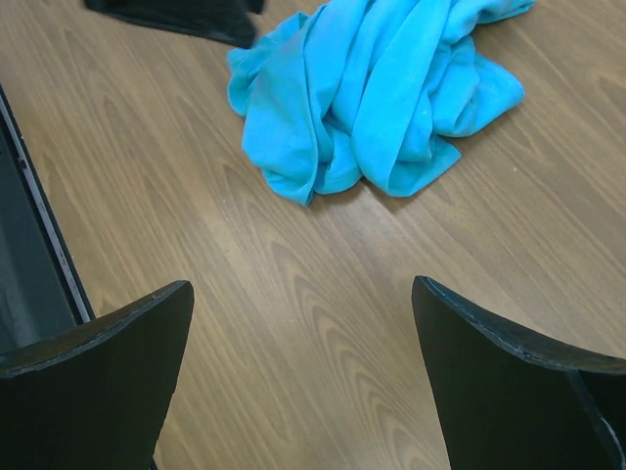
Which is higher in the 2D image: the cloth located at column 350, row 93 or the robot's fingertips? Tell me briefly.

The cloth located at column 350, row 93 is higher in the 2D image.

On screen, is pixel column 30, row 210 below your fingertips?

No.

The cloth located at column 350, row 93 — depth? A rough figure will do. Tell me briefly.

Maybe 274mm.

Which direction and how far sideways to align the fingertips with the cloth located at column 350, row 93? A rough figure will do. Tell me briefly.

Probably 31mm right.

